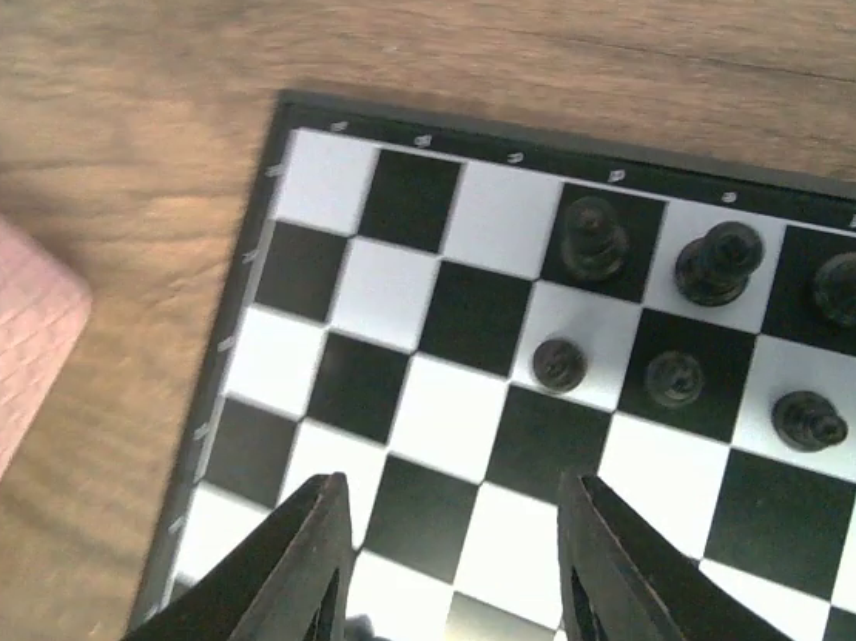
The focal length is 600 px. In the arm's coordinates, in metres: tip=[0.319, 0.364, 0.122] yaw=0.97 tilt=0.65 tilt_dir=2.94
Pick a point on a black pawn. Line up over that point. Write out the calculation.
Black pawn: at (807, 422)
Spot straight below the gripper: (535, 453)
Offset right in the image ≈ 0.070 m
Offset up in the image ≈ 0.011 m
Image right, in the arm's axes = (cos(yaw), sin(yaw)) = (cos(0.97), sin(0.97)) = (0.565, 0.825)
Image up, in the arm's axes = (-sin(yaw), cos(yaw)) = (-0.825, 0.565)
Move = offset right · image right + offset up · image up = 0.070 · (0.565, 0.825) + 0.011 · (-0.825, 0.565) = (0.030, 0.064) m
Goal = tip + move = (0.319, 0.364) + (0.030, 0.064) = (0.349, 0.428) m
Distance to move = √(0.030² + 0.064²) = 0.071 m
Already lined up (within 0.02 m)? 0.071 ≥ 0.02, so no
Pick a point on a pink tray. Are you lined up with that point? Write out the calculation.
Pink tray: at (19, 330)
Spot straight below the gripper: (535, 453)
Offset right in the image ≈ -0.191 m
Offset up in the image ≈ 0.039 m
Image right, in the arm's axes = (cos(yaw), sin(yaw)) = (cos(0.97), sin(0.97)) = (0.565, 0.825)
Image up, in the arm's axes = (-sin(yaw), cos(yaw)) = (-0.825, 0.565)
Move = offset right · image right + offset up · image up = -0.191 · (0.565, 0.825) + 0.039 · (-0.825, 0.565) = (-0.140, -0.136) m
Goal = tip + move = (0.319, 0.364) + (-0.140, -0.136) = (0.179, 0.228) m
Distance to move = √((-0.140)² + (-0.136)²) = 0.195 m
Lined up (within 0.02 m)? 0.195 ≥ 0.02, so no
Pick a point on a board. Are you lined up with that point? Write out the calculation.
Board: at (400, 284)
Spot straight below the gripper: (535, 453)
Offset right in the image ≈ -0.043 m
Offset up in the image ≈ 0.053 m
Image right, in the arm's axes = (cos(yaw), sin(yaw)) = (cos(0.97), sin(0.97)) = (0.565, 0.825)
Image up, in the arm's axes = (-sin(yaw), cos(yaw)) = (-0.825, 0.565)
Move = offset right · image right + offset up · image up = -0.043 · (0.565, 0.825) + 0.053 · (-0.825, 0.565) = (-0.068, -0.006) m
Goal = tip + move = (0.319, 0.364) + (-0.068, -0.006) = (0.251, 0.358) m
Distance to move = √((-0.068)² + (-0.006)²) = 0.068 m
Lined up (within 0.02 m)? 0.068 ≥ 0.02, so no
